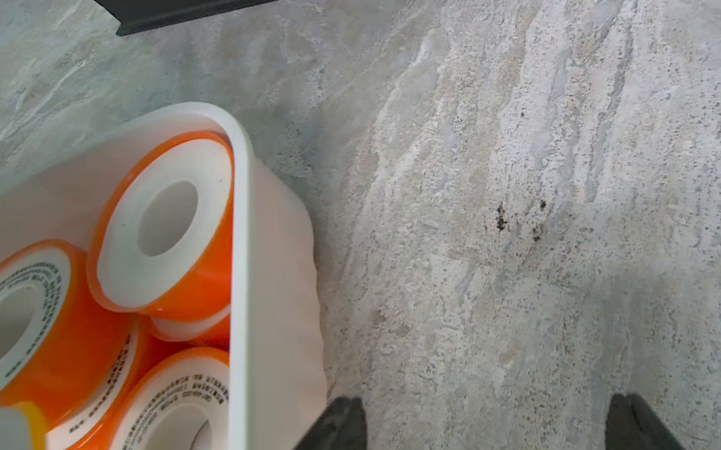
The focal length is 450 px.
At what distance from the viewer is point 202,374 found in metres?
0.20

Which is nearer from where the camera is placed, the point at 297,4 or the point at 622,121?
the point at 622,121

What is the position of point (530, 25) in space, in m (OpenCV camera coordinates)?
(0.092, -0.102, 0.221)

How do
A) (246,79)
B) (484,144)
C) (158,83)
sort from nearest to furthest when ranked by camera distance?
(484,144)
(246,79)
(158,83)

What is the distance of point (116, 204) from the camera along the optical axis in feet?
0.73

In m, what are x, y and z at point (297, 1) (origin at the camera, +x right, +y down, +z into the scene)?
(-0.043, -0.149, 0.323)

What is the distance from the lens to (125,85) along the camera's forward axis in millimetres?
371

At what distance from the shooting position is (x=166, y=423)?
20.3cm

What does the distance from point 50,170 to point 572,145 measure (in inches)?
9.10

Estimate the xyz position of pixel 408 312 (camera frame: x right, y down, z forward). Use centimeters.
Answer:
(2.3, 3.4, 19.7)

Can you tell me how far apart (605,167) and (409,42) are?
0.14 m

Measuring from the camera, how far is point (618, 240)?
0.536ft

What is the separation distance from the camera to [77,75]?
409 millimetres

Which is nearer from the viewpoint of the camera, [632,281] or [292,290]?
[632,281]

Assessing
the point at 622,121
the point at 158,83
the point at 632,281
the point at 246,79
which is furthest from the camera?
the point at 158,83

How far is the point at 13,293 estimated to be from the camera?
0.759ft

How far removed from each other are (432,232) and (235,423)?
4.07 inches

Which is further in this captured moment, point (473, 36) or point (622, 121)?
point (473, 36)

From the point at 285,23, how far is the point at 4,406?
0.23 meters

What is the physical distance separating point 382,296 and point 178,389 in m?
0.08

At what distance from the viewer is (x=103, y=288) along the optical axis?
0.681ft

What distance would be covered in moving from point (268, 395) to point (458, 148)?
12.7 centimetres

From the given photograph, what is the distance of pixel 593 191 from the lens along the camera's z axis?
0.17 metres
